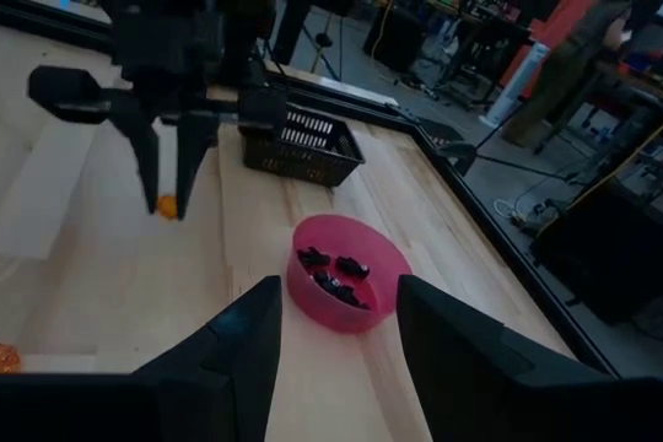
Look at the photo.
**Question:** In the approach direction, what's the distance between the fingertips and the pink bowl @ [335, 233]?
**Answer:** 0.282 m

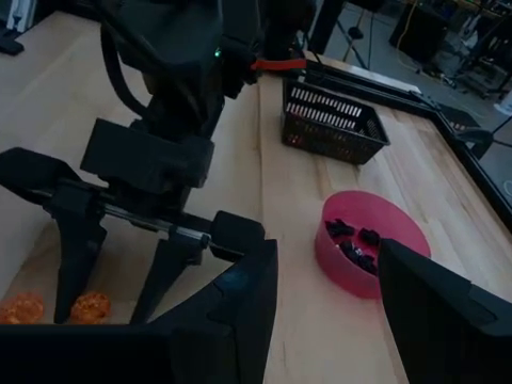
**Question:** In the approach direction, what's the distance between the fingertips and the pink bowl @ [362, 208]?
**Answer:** 0.268 m

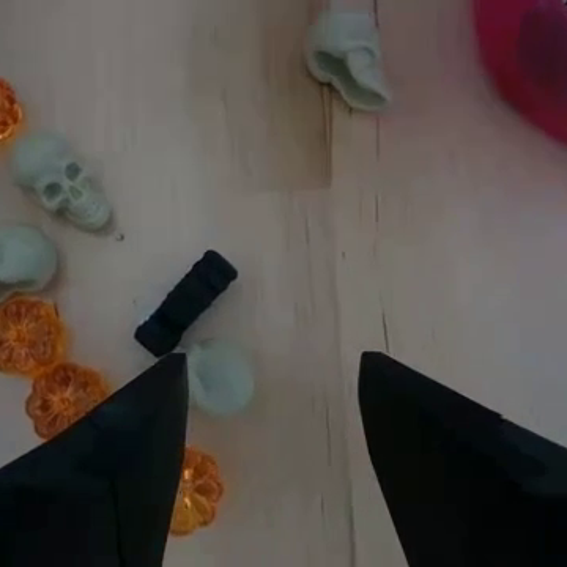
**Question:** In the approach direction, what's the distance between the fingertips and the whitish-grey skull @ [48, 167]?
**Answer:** 0.054 m

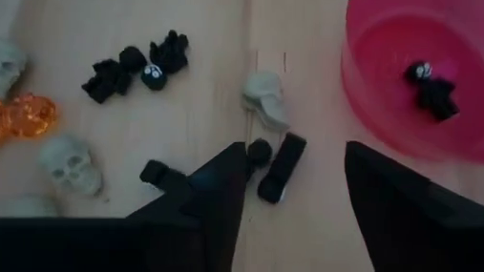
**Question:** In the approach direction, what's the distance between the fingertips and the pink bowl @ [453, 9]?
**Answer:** 0.099 m

